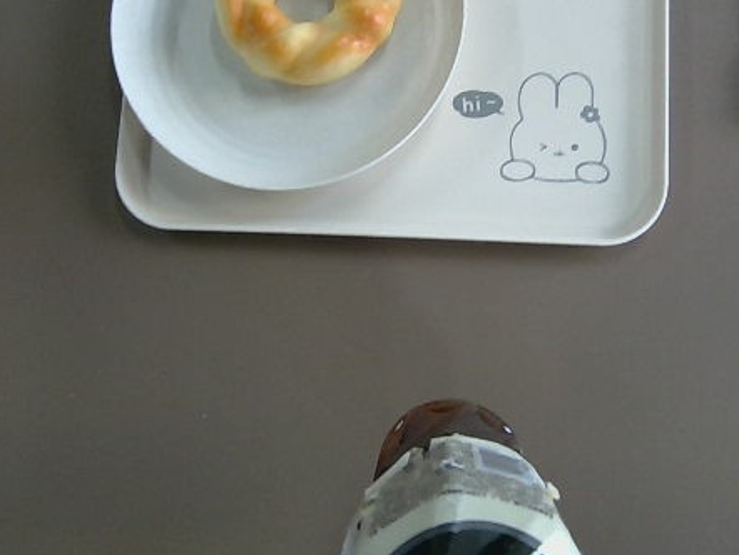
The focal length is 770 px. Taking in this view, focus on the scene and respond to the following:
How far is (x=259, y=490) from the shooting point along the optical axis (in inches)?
16.97

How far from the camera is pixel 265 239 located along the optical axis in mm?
443

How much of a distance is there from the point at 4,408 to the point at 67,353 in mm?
47

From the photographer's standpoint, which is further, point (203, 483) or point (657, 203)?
point (203, 483)

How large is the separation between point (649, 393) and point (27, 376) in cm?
34.5

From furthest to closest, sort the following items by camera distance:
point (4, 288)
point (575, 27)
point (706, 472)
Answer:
point (4, 288), point (575, 27), point (706, 472)

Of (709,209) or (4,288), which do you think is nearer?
(709,209)

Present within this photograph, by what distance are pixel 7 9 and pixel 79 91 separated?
72 mm

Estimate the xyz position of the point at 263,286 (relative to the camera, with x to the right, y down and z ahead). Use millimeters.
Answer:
(-60, 5, 441)

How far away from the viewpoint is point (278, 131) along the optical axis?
443 millimetres

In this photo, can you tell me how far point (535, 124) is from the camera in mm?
429

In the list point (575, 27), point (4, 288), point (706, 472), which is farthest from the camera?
point (4, 288)

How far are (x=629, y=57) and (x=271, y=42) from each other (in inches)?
7.91

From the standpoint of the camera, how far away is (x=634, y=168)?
420 millimetres

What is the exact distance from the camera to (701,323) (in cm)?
41.0

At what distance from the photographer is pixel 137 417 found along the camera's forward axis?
0.443 m

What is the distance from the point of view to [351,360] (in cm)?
43.1

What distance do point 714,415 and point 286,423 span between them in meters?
0.230

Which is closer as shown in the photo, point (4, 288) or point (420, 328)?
point (420, 328)

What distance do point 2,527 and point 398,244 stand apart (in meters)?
0.269

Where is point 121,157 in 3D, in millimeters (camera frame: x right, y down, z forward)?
(-142, -69, 447)

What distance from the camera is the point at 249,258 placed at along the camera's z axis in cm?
44.3

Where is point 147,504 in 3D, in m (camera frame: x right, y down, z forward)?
(-0.121, 0.123, 0.438)
